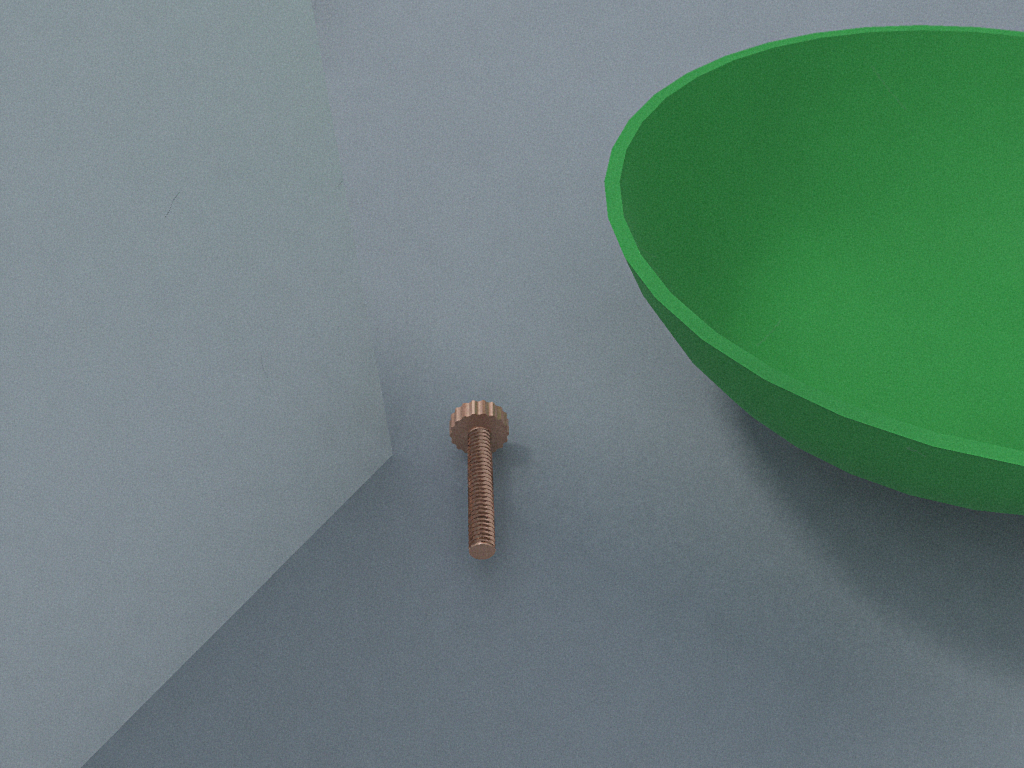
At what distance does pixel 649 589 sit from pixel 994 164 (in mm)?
144

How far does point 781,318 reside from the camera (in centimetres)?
22.8

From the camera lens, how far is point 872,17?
1.165 ft

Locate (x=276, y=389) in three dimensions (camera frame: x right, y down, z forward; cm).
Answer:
(-3.9, 0.1, 16.9)

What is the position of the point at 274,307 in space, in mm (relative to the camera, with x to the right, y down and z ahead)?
(-38, -12, 161)

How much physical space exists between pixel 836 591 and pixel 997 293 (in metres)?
0.10

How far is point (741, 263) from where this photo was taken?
233 mm

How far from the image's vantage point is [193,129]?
135 mm

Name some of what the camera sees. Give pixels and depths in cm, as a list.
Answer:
- bolt (479, 441): 19.9 cm

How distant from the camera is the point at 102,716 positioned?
0.527 ft

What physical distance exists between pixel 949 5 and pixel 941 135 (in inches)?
5.68

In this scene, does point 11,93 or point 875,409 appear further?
point 875,409

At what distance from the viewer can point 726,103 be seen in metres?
0.24

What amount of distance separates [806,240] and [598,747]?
0.14 metres

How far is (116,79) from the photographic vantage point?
0.400 feet

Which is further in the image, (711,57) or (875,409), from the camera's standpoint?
(711,57)

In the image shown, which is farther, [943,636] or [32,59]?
[943,636]

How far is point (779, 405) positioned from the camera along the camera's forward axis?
158 mm
